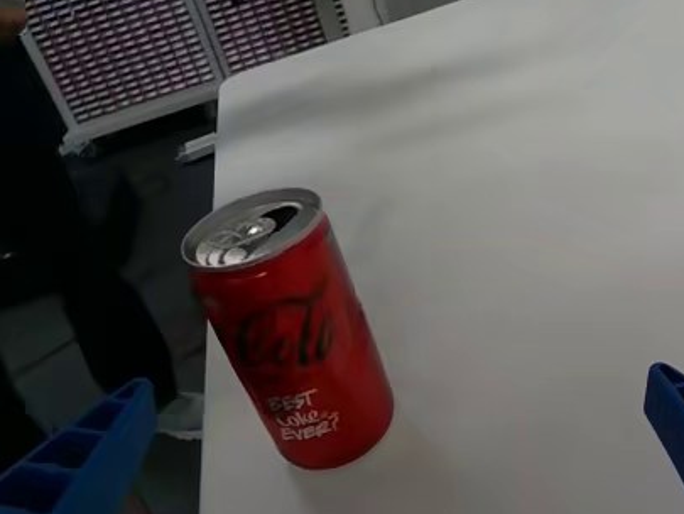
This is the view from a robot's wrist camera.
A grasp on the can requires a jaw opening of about 5 cm.
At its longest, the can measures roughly 11 cm.
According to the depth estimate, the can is 23 cm from the camera.
